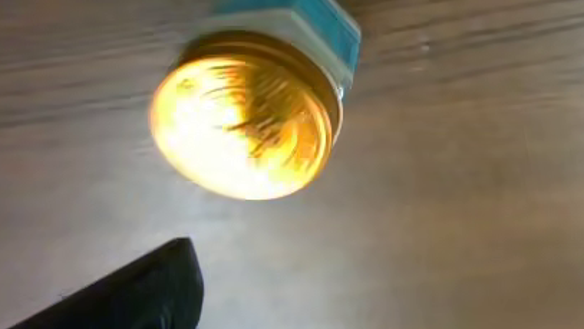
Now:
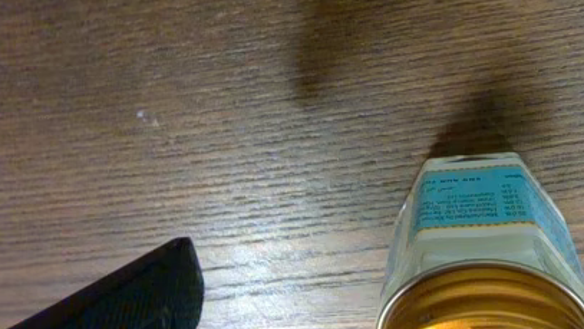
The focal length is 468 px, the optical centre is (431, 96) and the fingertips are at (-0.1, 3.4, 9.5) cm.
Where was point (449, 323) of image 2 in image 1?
[206, 61]
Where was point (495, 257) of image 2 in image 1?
[257, 28]
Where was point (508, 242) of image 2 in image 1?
[270, 19]
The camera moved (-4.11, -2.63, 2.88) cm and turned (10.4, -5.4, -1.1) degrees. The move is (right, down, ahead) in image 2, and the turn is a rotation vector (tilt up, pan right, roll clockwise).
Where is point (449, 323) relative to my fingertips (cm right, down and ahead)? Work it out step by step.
In image 1: (206, 61)
Lens distortion: small
Corrected for the turn = (206, 61) rotated by (-10.4, 5.4, 1.1) degrees = (258, 142)
Shift in x = 258 - 449 = -191 px
Pixels from centre = 258 - 431 = -173 px
Depth = (focal length * move right - pixels from centre * move ahead) / shift = (468 * (-4.11) - (-173) * 2.88) / (-191) = (-1923.48 - (-498.24)) / (-191) = -1425.24 / (-191) = 7.5 cm
Right of the camera = (x - centre x) * depth / focal length = (449 - 431) * 7.5 / 468 = 0.3 cm
Down from the camera = (y - centre y) * depth / focal length = (323 - 96) * 7.5 / 468 = 3.6 cm
From the fingertips = (right, down, depth) - fingertips = (0.3, 3.6, 7.5) - (-0.1, 3.4, 9.5) = (0.4, 0.2, -2.0) cm
Would closing now pinch that exact spot? yes
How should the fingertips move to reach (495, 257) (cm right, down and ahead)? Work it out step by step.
In image 1: (257, 28)
Lens distortion: small
Corrected for the turn = (257, 28) rotated by (-10.4, 5.4, 1.1) degrees = (308, 111)
Shift in x = 308 - 495 = -187 px
Pixels from centre = 308 - 431 = -123 px
Depth = (focal length * move right - pixels from centre * move ahead) / shift = (468 * (-4.11) - (-123) * 2.88) / (-187) = (-1923.48 - (-354.24)) / (-187) = -1569.24 / (-187) = 8.4 cm
Right of the camera = (x - centre x) * depth / focal length = (495 - 431) * 8.4 / 468 = 1.1 cm
Down from the camera = (y - centre y) * depth / focal length = (257 - 96) * 8.4 / 468 = 2.9 cm
From the fingertips = (right, down, depth) - fingertips = (1.1, 2.9, 8.4) - (-0.1, 3.4, 9.5) = (1.2, -0.5, -1.1) cm
Would closing now pinch that exact spot? yes
